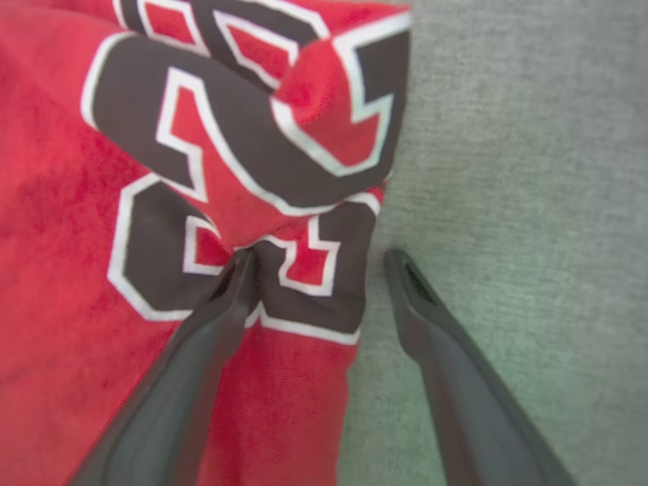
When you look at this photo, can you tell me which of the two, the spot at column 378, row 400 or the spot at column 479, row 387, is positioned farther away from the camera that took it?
The spot at column 378, row 400
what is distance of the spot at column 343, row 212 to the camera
0.089 m
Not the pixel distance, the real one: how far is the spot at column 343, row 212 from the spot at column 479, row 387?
0.050 m
